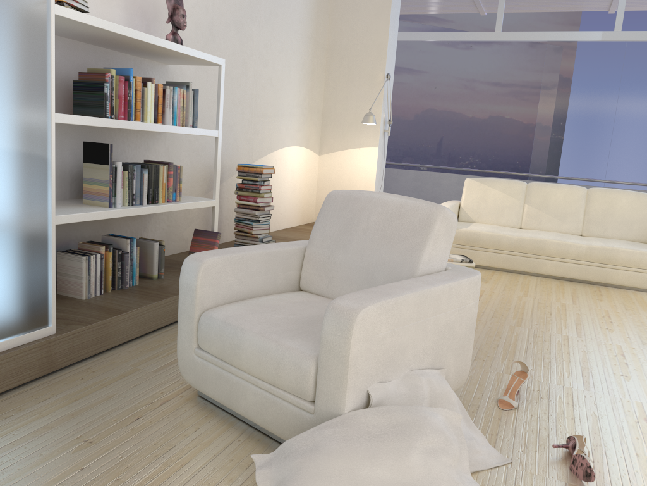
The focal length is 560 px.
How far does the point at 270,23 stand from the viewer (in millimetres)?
5084

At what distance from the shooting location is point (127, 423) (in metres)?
2.03

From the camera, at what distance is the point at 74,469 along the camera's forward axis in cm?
173

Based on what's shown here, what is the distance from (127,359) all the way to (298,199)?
3.77 metres

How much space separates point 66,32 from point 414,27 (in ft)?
36.6

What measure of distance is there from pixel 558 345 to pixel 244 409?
82.2 inches

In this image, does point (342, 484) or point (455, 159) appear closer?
point (342, 484)

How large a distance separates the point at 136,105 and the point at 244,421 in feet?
6.12

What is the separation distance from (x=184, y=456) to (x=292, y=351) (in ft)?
1.61

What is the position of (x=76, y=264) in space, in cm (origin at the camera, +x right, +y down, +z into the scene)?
(-128, 11, 290)

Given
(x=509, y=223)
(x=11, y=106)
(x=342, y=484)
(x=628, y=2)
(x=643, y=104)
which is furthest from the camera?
(x=628, y=2)

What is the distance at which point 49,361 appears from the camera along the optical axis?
235 cm

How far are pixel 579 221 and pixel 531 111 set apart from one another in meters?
9.47

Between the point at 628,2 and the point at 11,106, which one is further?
the point at 628,2

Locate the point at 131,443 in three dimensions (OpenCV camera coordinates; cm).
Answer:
(-65, 68, 190)

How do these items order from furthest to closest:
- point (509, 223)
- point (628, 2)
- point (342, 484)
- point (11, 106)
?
point (628, 2), point (509, 223), point (11, 106), point (342, 484)

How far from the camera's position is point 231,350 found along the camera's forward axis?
6.72 ft

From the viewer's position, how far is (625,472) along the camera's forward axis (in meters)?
1.95

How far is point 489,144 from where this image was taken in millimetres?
13936

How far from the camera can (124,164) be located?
3.10m

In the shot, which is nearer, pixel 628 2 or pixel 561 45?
pixel 561 45

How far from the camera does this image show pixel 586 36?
7.61 metres

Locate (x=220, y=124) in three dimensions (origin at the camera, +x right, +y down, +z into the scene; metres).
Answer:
(-0.69, -0.79, 3.75)
